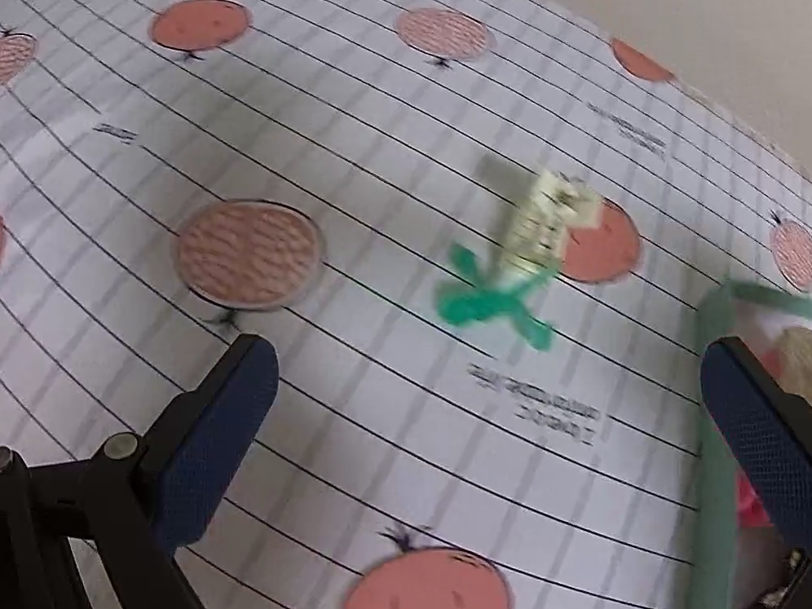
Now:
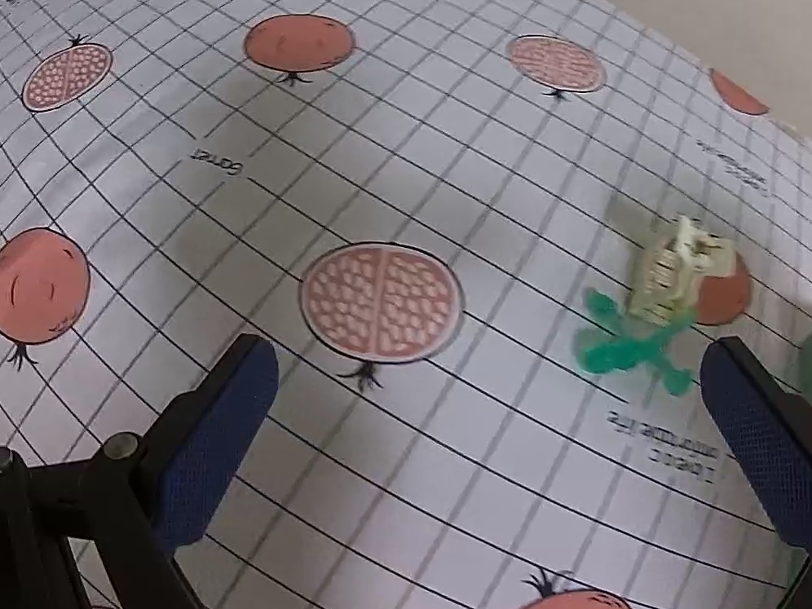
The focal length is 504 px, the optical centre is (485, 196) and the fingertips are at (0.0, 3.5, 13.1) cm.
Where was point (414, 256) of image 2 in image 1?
[282, 212]
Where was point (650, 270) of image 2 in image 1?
[519, 225]
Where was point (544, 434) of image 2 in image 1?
[400, 383]
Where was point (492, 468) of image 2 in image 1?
[346, 415]
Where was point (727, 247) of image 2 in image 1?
[594, 199]
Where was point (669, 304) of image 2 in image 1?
[536, 258]
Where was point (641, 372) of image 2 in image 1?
[503, 325]
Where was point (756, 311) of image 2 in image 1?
[645, 271]
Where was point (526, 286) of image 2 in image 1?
[388, 240]
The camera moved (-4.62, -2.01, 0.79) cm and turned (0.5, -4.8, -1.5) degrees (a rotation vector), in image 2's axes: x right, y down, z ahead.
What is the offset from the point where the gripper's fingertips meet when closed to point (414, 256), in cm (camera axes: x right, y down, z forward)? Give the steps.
In image 1: (282, 212)
Lens distortion: too large to triangulate
Depth ≈ 22.9 cm
Right of the camera = (x - centre x) * depth / focal length = (414 - 485) * 22.9 / 504 = -3.2 cm
Down from the camera = (y - centre y) * depth / focal length = (256 - 196) * 22.9 / 504 = 2.7 cm
Offset = (right, down, depth) - fingertips = (-3.2, 2.7, 22.9) - (0.0, 3.5, 13.1) = (-3.2, -0.8, 9.8) cm
Would closing now pinch that exact spot? no
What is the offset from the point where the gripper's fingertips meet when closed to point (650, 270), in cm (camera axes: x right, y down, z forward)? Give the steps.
In image 1: (519, 225)
Lens distortion: too large to triangulate
Depth ≈ 24.2 cm
Right of the camera ≈ 8.3 cm
Down from the camera ≈ 3.7 cm
Offset = (right, down, depth) - fingertips = (8.3, 3.7, 24.2) - (0.0, 3.5, 13.1) = (8.3, 0.2, 11.1) cm
Would closing now pinch that exact spot? no
